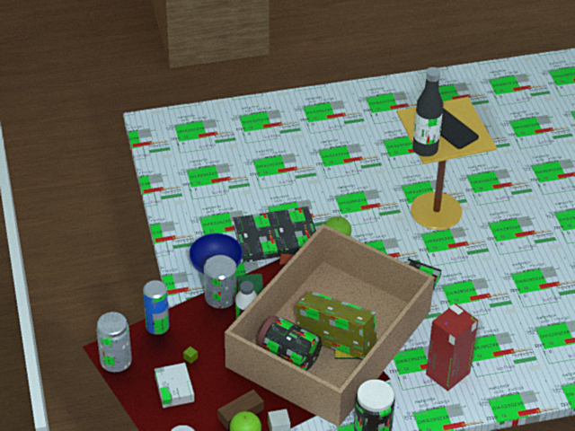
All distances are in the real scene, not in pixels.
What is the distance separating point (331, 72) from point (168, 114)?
1.186 m

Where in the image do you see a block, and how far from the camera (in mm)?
(278, 420), 3301 mm

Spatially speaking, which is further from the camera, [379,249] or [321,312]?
[379,249]

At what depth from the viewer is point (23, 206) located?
15.293 ft

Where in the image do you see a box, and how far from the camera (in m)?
(174, 385), 3.380 m

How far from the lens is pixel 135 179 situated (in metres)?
4.749

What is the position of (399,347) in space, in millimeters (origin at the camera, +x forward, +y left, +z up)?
(3483, -253, -300)

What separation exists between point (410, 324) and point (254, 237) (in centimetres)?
46.2

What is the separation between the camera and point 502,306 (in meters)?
3.591

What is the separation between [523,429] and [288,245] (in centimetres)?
90.2

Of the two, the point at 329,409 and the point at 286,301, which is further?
the point at 286,301

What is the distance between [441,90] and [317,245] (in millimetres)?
744

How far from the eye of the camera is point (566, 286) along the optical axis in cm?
363.7

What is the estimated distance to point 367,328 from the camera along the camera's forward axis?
3382mm

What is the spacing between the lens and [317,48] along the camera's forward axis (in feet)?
17.060

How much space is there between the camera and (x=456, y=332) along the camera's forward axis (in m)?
3.291

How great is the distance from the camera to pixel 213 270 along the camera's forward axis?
3.508 m

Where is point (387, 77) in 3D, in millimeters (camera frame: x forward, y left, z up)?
(4159, -271, 373)
